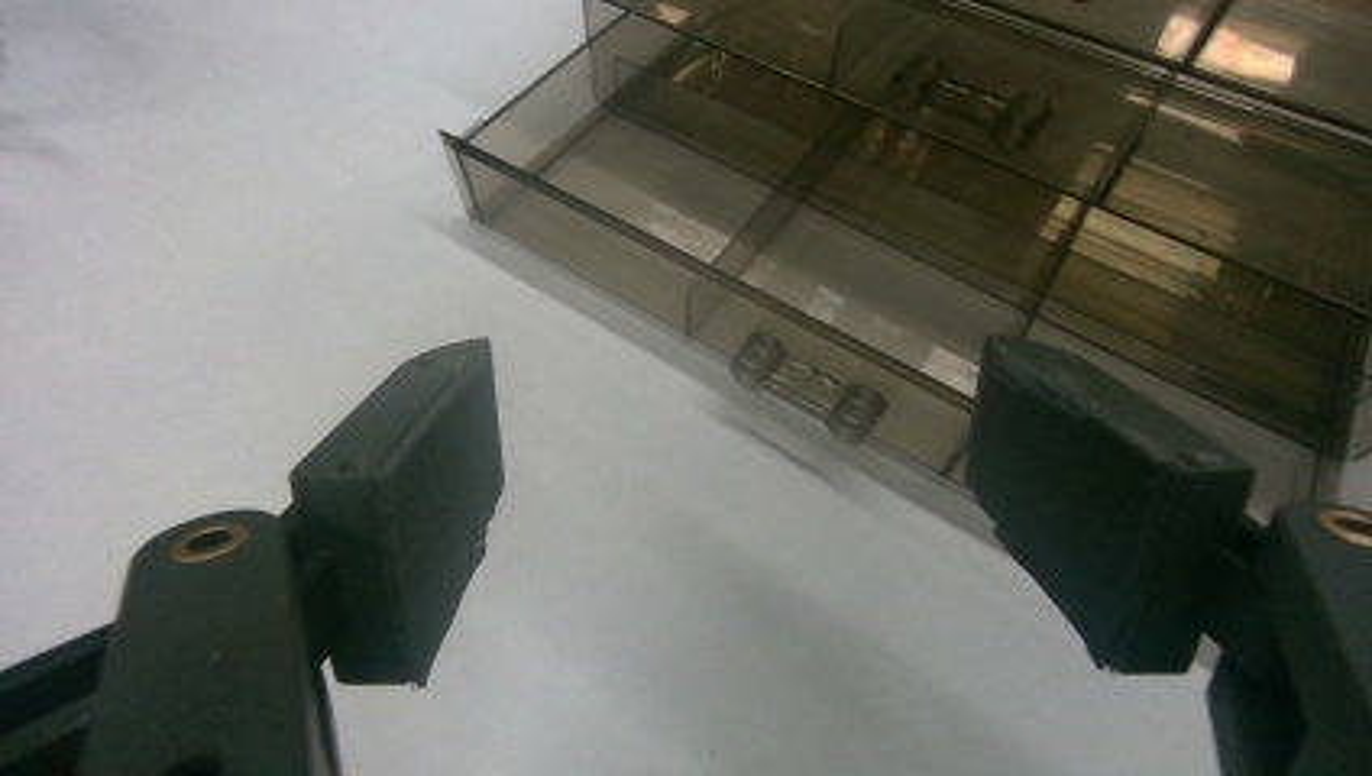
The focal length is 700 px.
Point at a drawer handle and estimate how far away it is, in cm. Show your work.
Pixel: (846, 405)
Opposite edges: (738, 350), (875, 423)
Size in pixels = √((875 - 738)² + (423 - 350)²) = 155 px
Real size ≈ 3.4 cm
Depth = focal length × real size / size in pixels = 700 × 3.4 / 155 = 15.4 cm
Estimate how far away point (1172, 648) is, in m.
0.08
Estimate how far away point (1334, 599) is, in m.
0.06
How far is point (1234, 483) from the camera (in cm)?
7.0
